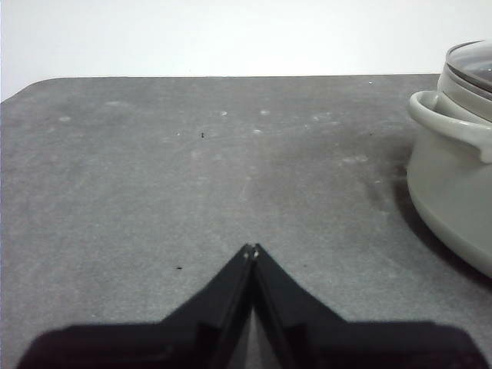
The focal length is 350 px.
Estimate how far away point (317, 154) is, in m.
0.44
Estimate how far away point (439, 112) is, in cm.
26.8
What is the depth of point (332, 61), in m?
0.73
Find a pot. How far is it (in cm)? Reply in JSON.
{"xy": [453, 161], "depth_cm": 25.3}
